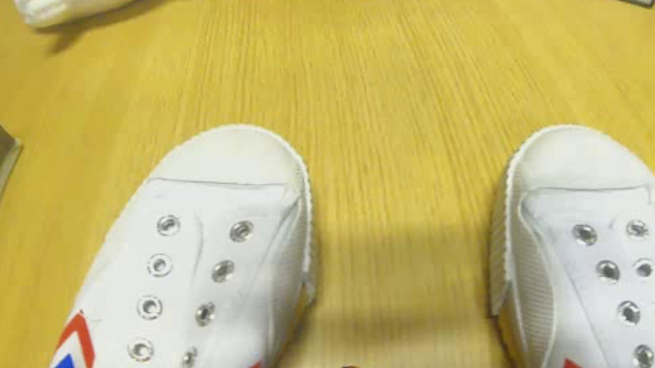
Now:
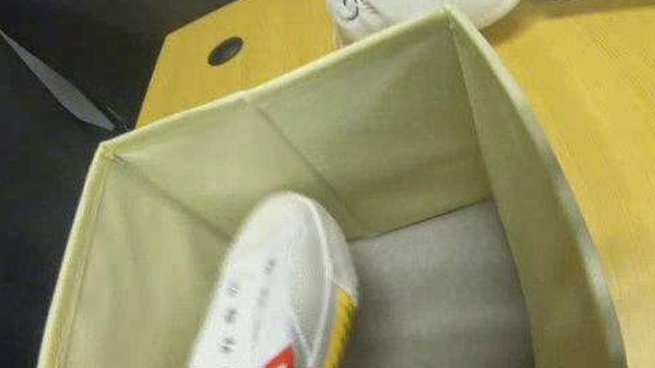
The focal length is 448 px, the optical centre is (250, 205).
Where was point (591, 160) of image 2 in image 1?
[101, 124]
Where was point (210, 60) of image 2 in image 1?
out of view
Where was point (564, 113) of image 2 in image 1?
[112, 81]
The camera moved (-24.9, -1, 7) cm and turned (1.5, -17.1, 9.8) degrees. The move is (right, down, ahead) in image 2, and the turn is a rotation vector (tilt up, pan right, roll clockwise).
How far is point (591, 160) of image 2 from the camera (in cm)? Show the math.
Same point in image 1: (101, 124)
Lens distortion: too large to triangulate
Depth ~ 23.6 cm
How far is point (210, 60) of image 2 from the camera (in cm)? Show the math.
Same point in image 1: out of view, so can't triangulate
Depth ~ 58.4 cm
